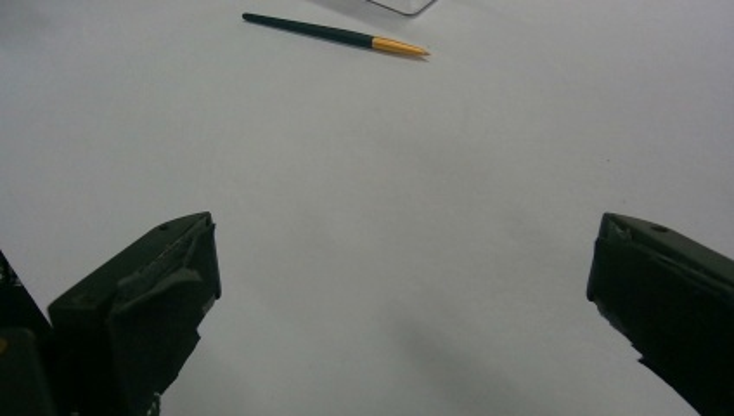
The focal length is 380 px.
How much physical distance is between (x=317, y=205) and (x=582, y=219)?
12.9cm

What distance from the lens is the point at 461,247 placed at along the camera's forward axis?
0.176 m

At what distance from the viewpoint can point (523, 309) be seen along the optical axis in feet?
0.519

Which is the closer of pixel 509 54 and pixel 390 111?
pixel 390 111

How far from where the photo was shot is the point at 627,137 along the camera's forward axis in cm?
20.3

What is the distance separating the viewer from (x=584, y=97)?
0.221 m

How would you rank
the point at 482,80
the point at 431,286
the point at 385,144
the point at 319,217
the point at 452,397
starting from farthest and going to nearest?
the point at 482,80 → the point at 385,144 → the point at 319,217 → the point at 431,286 → the point at 452,397

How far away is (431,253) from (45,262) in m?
0.193

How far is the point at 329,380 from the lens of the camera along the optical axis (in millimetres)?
150

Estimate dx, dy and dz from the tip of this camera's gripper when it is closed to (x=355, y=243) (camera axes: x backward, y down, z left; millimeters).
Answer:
(-69, 11, 14)

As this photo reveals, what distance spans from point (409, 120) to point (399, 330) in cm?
12.1

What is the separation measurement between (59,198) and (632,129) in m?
0.321

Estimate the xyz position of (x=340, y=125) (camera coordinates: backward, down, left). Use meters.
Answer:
(-0.223, -0.049, 0.015)

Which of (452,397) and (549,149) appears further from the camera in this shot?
(549,149)

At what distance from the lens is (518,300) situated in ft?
0.527

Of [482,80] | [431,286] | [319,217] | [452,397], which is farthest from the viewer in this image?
[482,80]

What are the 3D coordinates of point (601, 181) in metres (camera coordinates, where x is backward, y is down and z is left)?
(-0.189, -0.013, -0.119)

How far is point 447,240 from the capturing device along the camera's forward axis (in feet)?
0.586

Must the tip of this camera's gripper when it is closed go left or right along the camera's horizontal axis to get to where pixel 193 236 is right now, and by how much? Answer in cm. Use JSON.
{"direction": "left", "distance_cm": 4.6}

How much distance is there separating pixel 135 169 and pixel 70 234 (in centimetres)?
4.8

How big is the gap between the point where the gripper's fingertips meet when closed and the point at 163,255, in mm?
63

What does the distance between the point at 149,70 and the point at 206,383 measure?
22.1 centimetres

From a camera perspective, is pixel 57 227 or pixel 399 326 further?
pixel 57 227

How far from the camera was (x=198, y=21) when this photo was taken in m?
0.294

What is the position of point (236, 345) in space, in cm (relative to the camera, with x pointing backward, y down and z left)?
(-16.0, 5.9, 5.5)

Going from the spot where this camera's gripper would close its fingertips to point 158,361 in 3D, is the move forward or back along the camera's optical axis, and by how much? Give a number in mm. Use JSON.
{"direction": "back", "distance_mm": 46}

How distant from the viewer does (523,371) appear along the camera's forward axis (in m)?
0.145
